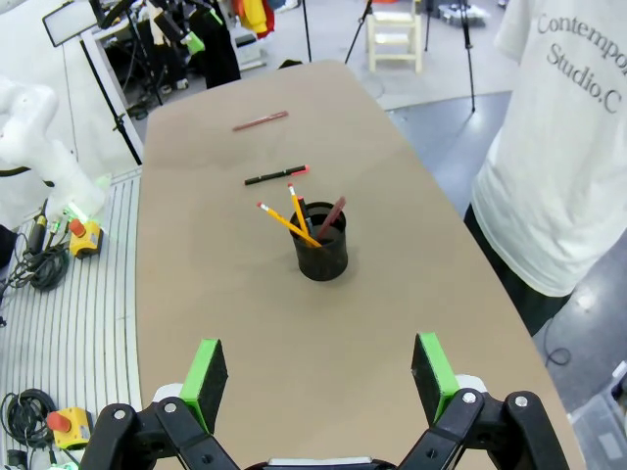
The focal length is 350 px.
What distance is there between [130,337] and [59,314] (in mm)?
259

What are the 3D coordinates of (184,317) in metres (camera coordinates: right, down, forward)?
(-0.214, 0.118, 0.555)

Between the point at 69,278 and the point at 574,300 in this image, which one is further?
the point at 574,300

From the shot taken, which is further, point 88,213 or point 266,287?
point 88,213

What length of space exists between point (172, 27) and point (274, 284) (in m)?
0.471

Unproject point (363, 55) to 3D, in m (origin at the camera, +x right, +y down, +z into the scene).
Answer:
(0.439, -1.695, 2.835)

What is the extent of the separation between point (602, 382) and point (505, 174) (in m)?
1.260

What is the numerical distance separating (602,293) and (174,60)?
135.91 inches

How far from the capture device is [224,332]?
1.753ft

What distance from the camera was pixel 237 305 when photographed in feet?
1.838

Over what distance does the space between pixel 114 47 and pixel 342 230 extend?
3.571m

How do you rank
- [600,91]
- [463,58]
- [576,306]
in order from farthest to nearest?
1. [463,58]
2. [576,306]
3. [600,91]

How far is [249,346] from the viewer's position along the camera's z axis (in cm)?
51.8

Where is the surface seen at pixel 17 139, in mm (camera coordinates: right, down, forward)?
(-686, -246, 587)

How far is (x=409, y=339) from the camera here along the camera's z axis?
0.496 meters

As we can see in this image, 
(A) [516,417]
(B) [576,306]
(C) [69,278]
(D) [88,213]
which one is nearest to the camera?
(A) [516,417]

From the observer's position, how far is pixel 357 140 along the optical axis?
755 millimetres

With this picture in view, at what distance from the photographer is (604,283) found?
54.28 inches

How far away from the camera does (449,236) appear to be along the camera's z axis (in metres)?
0.587

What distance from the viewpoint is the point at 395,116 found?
90.13 inches

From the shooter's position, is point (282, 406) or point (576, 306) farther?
point (576, 306)

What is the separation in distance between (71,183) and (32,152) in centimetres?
16.4

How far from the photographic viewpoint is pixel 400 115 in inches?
90.20
